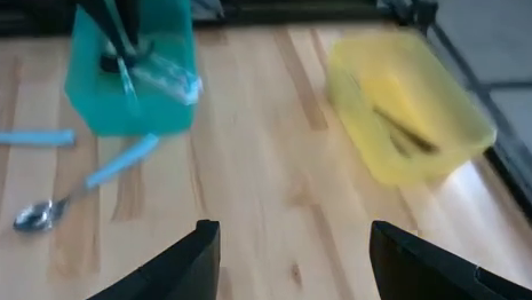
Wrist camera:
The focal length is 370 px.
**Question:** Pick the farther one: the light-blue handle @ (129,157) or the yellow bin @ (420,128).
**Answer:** yellow bin

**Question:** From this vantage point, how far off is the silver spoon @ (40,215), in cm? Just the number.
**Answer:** 33.9

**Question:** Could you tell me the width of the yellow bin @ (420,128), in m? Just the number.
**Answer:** 0.142

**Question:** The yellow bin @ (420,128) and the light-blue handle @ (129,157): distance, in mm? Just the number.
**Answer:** 351

